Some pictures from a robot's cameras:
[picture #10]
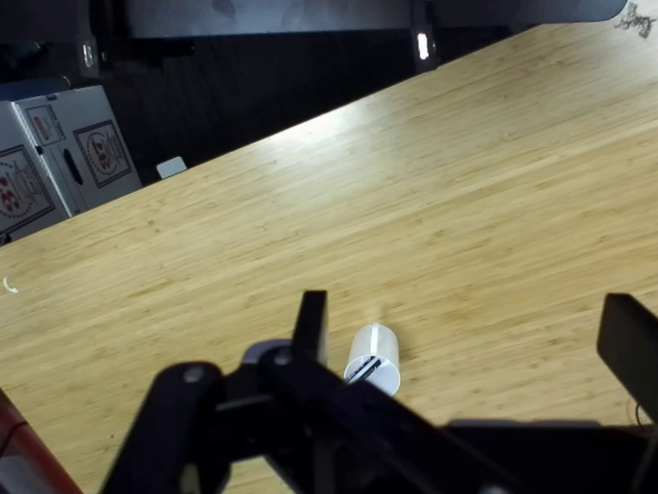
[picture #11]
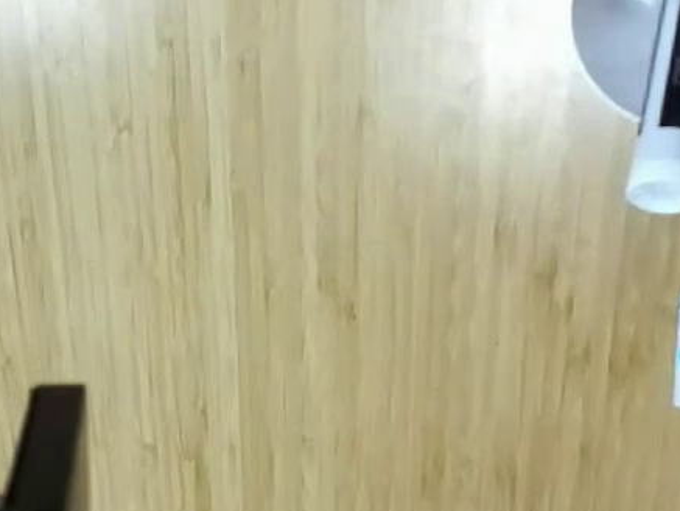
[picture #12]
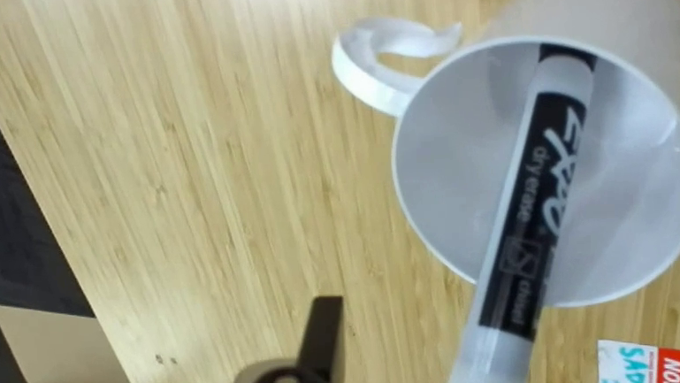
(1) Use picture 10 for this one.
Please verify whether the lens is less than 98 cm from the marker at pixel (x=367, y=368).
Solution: yep
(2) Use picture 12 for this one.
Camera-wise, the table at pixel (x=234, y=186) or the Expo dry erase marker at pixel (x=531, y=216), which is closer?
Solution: the Expo dry erase marker
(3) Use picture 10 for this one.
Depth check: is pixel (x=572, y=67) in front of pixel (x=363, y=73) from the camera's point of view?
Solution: yep
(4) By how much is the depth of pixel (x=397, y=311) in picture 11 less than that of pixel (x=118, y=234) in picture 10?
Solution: 23.7 cm
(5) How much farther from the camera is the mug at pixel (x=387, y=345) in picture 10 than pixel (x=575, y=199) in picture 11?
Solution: 22.5 cm
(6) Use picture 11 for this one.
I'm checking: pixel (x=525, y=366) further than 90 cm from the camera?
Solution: nope
